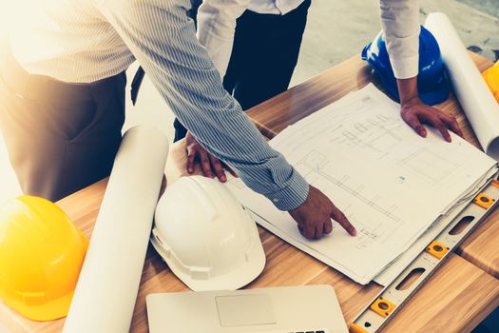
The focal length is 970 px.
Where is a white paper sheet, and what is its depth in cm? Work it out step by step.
Pixel: (369, 180)
Opposite edges: (239, 199), (494, 163)
Apparent size = √((494 − 239)² + (199 − 163)²) = 258 px
True size ≈ 62.8 cm
Distance = focal length × true size / apparent size = 970 × 62.8 / 258 = 236.1 cm
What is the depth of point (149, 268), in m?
2.078
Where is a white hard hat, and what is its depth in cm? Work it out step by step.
Pixel: (206, 236)
Opposite edges: (166, 187), (246, 284)
Apparent size = √((246 − 166)² + (284 − 187)²) = 126 px
True size ≈ 26.3 cm
Distance = focal length × true size / apparent size = 970 × 26.3 / 126 = 202.5 cm
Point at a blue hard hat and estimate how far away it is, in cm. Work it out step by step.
Pixel: (427, 68)
Opposite edges: (362, 49), (448, 84)
Apparent size = √((448 − 362)² + (84 − 49)²) = 93 px
True size ≈ 25.7 cm
Distance = focal length × true size / apparent size = 970 × 25.7 / 93 = 268.1 cm
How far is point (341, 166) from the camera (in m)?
2.362
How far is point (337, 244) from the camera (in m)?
2.161
